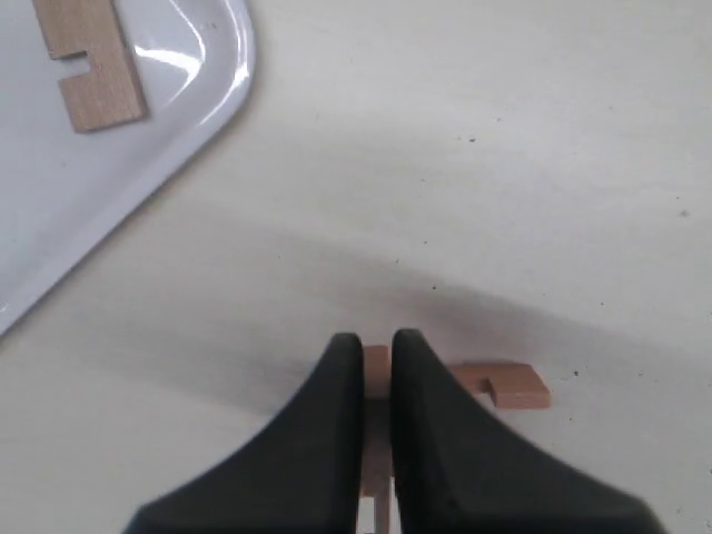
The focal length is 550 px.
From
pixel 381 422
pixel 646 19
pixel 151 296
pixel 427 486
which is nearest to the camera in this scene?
pixel 427 486

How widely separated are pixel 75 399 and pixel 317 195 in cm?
12.4

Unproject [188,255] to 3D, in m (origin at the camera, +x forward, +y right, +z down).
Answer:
(0.203, -0.061, 0.004)

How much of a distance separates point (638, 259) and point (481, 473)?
0.159m

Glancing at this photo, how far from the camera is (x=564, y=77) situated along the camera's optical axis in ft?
0.614

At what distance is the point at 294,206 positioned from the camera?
0.650ft

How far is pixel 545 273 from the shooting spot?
0.198m

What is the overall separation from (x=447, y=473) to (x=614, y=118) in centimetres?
16.3

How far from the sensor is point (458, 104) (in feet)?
0.623

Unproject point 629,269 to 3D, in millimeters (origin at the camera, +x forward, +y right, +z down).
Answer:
(197, 98, 9)

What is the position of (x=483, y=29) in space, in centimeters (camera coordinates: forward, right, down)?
(18.6, 4.3, -7.3)

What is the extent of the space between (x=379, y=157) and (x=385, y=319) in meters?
0.060

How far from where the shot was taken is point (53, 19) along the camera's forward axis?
18.6cm

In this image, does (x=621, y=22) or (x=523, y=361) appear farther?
(x=523, y=361)

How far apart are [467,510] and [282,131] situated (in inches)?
6.26

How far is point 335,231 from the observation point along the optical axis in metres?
0.199

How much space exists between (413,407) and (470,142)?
0.419 ft

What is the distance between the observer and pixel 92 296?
0.207 meters

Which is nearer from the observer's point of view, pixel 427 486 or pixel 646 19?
pixel 427 486

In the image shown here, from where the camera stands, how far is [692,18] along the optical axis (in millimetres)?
183

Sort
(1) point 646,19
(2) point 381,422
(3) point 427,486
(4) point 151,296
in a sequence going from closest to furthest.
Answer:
(3) point 427,486 < (2) point 381,422 < (1) point 646,19 < (4) point 151,296

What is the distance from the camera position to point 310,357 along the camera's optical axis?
0.208 meters
